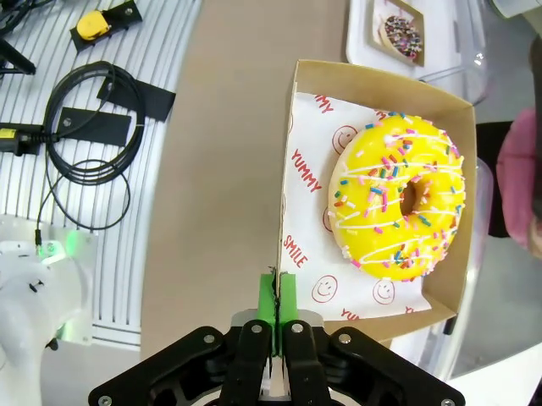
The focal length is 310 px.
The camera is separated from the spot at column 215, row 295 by 45.1 centimeters.
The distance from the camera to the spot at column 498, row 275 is 196.8 centimeters.
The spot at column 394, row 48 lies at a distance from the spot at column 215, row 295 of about 53.5 centimeters.
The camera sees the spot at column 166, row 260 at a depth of 42.7 centimeters.
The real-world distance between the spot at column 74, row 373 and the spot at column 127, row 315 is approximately 52.8 centimeters.
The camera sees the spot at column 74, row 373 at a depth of 75.6 centimeters.
